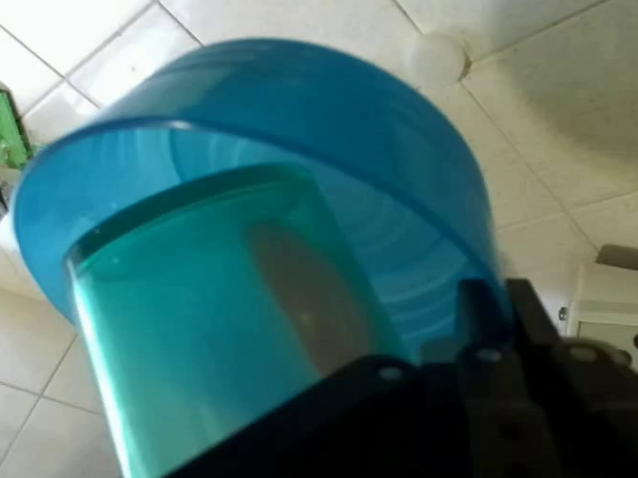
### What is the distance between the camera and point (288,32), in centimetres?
About 34.8 centimetres

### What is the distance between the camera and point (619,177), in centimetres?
About 35.1 centimetres

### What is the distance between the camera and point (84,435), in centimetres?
About 66.1 centimetres

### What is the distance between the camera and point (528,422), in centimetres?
About 9.7 centimetres

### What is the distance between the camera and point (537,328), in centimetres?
About 13.8 centimetres

